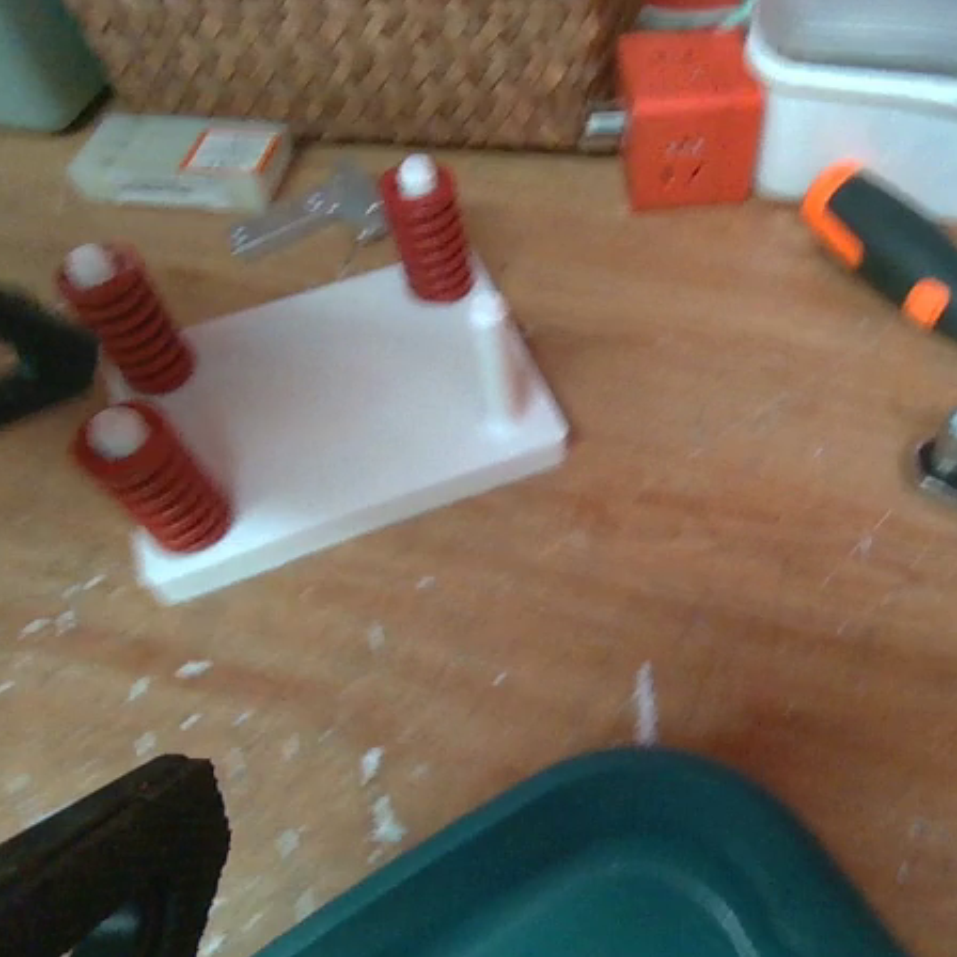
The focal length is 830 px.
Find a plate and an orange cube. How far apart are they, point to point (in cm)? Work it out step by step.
Plate: at (351, 413), depth: about 32.4 cm
Orange cube: at (688, 86), depth: about 36.5 cm
Gap in the image plane: about 20.2 cm
Depth gap = 36.5 - 32.4 = 4.1 cm
Distance = sqrt(gap in the image plane^2 + depth gap^2) = sqrt(20.2^2 + 4.1^2) = 20.6 cm
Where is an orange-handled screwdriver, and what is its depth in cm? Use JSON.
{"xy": [930, 274], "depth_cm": 34.6}
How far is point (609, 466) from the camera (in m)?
0.329
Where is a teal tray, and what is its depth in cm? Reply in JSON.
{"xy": [626, 904], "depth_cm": 24.1}
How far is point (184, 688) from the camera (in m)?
0.280
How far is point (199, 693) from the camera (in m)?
0.279
